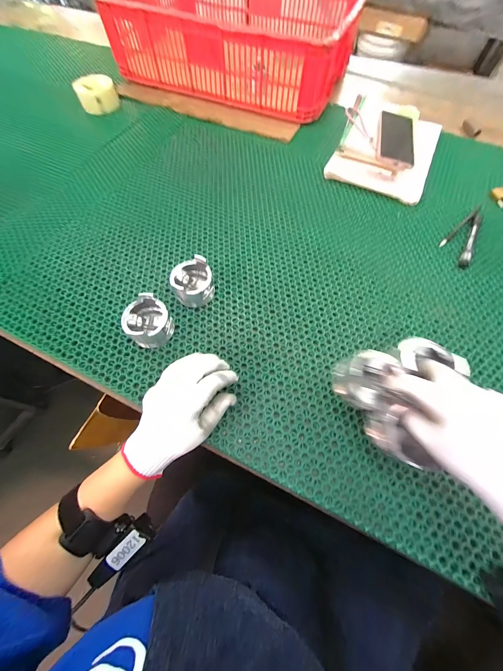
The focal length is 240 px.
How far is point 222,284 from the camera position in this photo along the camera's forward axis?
42.4cm

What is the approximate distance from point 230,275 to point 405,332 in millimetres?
304

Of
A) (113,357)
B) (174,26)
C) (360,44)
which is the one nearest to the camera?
(113,357)

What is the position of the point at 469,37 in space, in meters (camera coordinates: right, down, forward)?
(1.296, -1.767, 1.453)

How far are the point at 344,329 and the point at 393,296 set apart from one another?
0.377 ft

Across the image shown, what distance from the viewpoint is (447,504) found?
29.4 cm

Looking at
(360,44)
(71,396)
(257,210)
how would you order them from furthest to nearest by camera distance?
(360,44) → (71,396) → (257,210)

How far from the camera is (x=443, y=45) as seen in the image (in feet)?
5.008

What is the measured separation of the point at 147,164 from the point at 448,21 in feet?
6.238

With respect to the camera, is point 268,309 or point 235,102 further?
point 235,102

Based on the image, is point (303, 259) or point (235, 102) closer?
point (303, 259)

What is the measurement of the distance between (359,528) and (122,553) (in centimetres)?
26.6

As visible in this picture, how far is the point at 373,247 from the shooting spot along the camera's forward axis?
467 millimetres

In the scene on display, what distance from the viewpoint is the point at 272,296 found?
0.416 metres

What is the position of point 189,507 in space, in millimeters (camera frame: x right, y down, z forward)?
(-106, 293, 416)

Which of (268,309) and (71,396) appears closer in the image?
(268,309)

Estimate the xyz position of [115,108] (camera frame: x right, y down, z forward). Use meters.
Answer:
(-0.365, -0.609, 0.657)

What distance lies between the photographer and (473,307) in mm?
414

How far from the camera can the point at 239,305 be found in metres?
0.407

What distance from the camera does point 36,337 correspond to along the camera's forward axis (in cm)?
37.2

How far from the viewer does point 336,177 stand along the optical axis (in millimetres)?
539

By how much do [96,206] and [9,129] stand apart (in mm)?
953

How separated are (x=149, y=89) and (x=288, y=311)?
80.3cm
